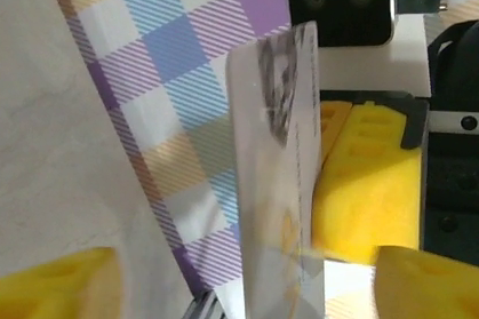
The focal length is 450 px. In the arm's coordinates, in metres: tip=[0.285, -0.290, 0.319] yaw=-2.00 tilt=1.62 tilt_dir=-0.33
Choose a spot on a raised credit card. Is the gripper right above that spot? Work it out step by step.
Raised credit card: pixel (277, 191)
Where the gripper would land: (245, 270)
Offset right in the image ≈ -0.013 m (measured parallel to the ground, though from here the point appears right of the landing spot)
Offset up in the image ≈ 0.000 m
Image right, in the arm's axes = (cos(yaw), sin(yaw)) = (cos(-2.00), sin(-2.00)) = (-0.416, -0.909)
Image up, in the arm's axes = (-sin(yaw), cos(yaw)) = (0.909, -0.416)
Move = offset right * image right + offset up * image up = -0.013 * (-0.416, -0.909) + 0.000 * (0.909, -0.416) = (0.005, 0.012) m
Target = tip + move = (0.285, -0.290) + (0.005, 0.012) = (0.290, -0.278) m
Distance to move = sqrt(0.005^2 + 0.012^2) = 0.013 m
Lined up (within 0.02 m)? 0.013 < 0.02, so yes
